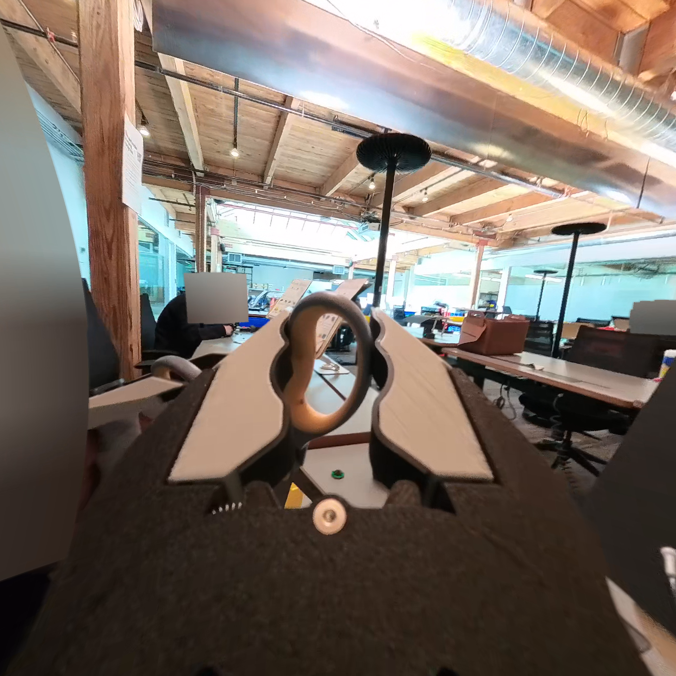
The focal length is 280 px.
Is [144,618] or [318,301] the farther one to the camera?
[318,301]

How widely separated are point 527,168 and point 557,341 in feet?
5.961

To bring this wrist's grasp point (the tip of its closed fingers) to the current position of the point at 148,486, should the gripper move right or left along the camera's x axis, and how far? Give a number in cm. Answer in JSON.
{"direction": "left", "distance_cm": 4.1}

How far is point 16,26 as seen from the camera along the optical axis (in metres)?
2.318

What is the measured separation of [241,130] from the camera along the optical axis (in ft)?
14.136

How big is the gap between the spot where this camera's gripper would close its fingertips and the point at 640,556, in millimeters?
391

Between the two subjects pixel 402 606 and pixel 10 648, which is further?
pixel 10 648

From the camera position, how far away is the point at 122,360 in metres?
1.572

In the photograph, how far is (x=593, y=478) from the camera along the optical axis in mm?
1932

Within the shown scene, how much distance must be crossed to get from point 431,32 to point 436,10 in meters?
0.131

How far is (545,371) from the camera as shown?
68.97 inches

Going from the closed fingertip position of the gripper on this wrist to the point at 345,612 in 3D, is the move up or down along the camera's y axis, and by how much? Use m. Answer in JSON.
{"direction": "down", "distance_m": 0.054}

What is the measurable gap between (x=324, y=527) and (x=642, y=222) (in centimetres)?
733.3

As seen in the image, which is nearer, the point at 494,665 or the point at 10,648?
the point at 494,665

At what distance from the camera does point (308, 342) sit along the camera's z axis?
0.124 metres

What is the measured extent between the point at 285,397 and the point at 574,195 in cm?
611.5

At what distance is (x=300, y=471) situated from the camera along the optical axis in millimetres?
589

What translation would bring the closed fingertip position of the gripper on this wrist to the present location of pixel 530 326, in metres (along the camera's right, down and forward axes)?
(2.489, -0.133, 3.509)

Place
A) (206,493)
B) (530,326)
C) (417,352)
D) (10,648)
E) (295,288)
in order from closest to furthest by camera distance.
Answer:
(206,493)
(417,352)
(10,648)
(295,288)
(530,326)

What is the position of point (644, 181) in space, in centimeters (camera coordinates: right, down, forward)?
(349.8, -178.4, 324.1)

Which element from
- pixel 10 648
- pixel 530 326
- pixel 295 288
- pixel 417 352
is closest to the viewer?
pixel 417 352

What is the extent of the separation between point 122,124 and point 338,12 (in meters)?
1.476

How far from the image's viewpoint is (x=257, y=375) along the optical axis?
91 mm

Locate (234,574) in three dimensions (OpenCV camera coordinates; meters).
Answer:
(-0.016, 0.038, 0.045)

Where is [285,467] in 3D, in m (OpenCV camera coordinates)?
(-0.014, 0.034, 0.074)

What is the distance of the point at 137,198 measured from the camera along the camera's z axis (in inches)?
63.01

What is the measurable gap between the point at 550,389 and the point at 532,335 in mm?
2471
